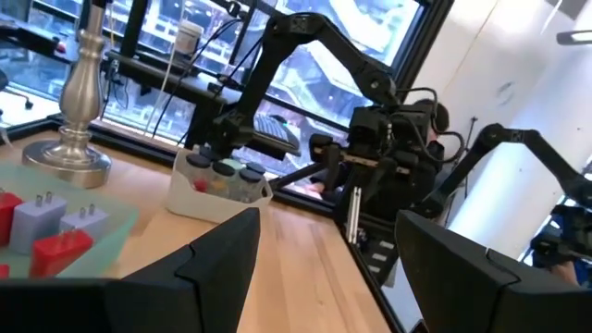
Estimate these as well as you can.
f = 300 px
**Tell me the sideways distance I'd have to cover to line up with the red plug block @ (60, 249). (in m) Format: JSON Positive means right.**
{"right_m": -0.258}

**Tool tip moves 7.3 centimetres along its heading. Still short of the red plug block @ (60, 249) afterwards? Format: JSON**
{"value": true}

